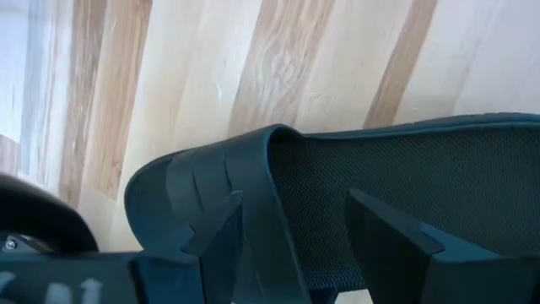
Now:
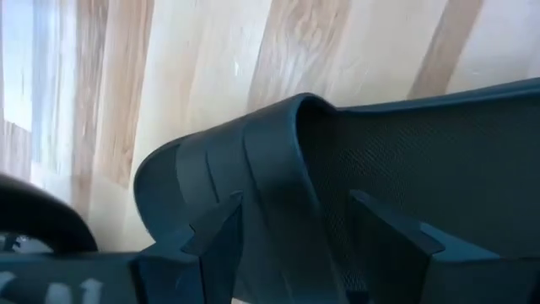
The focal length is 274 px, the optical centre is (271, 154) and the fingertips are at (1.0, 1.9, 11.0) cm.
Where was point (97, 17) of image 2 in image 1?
[92, 40]
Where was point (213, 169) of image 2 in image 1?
[198, 183]
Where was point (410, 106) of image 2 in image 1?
[365, 135]
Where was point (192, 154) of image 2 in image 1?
[181, 172]
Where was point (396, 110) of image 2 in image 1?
[353, 138]
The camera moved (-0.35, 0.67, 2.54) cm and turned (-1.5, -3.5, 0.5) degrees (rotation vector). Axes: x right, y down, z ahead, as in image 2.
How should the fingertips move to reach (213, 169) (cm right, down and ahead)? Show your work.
Match in image 1: (198, 183)
Lens distortion: small
Without the rotation = (198, 183) rotated by (1.5, 3.5, -0.5) degrees = (216, 176)
Shift in y = 176 − 169 = 7 px, too small to triangulate
Depth ≈ 13.2 cm
Right of the camera = (x − centre x) × depth ÷ focal length = (213 − 271) × 13.2 ÷ 274 = -2.8 cm
Down from the camera = (y − centre y) × depth ÷ focal length = (169 − 154) × 13.2 ÷ 274 = 0.7 cm
Offset = (right, down, depth) − fingertips = (-2.8, 0.7, 13.2) − (1.0, 1.9, 11.0) = (-3.8, -1.2, 2.2) cm
Between the fingers? no
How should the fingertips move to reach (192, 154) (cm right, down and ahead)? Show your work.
Match in image 1: (181, 172)
Lens distortion: small
Without the rotation = (181, 172) rotated by (1.5, 3.5, -0.5) degrees = (199, 165)
Shift in y = 165 − 154 = 11 px
Pixels from centre = 165 − 154 = 11 px
Depth = (focal length × move down − pixels from centre × move ahead) ÷ shift = (274 × 0.67 − 11 × 2.54) ÷ 11 = (183.58 − 27.94) ÷ 11 = 155.64 ÷ 11 = 14.1 cm
Right of the camera = (x − centre x) × depth ÷ focal length = (192 − 271) × 14.1 ÷ 274 = -4.1 cm
Down from the camera = (y − centre y) × depth ÷ focal length = (154 − 154) × 14.1 ÷ 274 = 0.0 cm
Offset = (right, down, depth) − fingertips = (-4.1, 0.0, 14.1) − (1.0, 1.9, 11.0) = (-5.1, -1.9, 3.1) cm
Between the fingers? no
